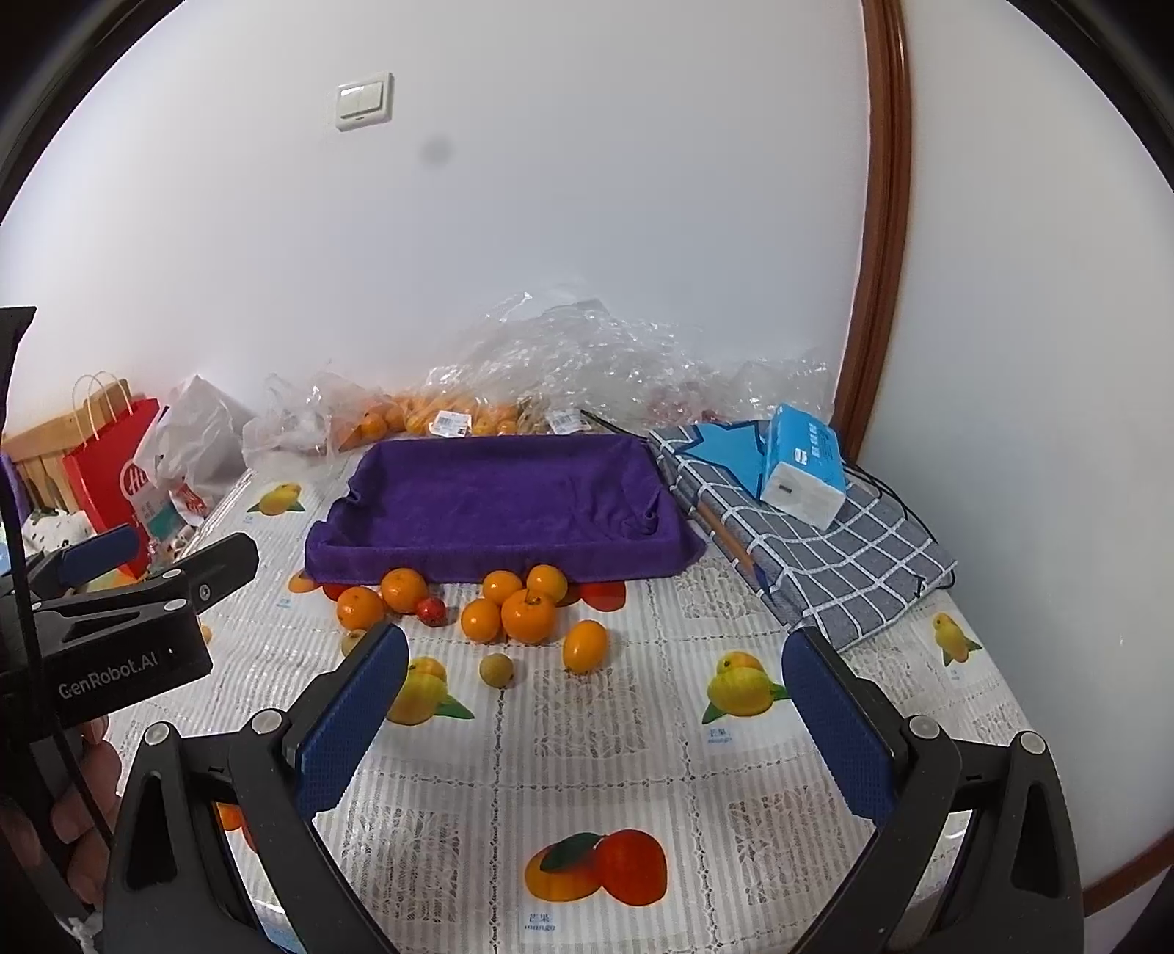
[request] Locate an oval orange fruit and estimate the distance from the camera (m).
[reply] x=585, y=646, 0.31 meters
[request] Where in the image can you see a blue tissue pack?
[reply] x=803, y=461
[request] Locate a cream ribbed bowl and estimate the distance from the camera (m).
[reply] not in this picture
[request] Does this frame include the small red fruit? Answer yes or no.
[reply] yes
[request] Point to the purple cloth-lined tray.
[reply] x=499, y=505
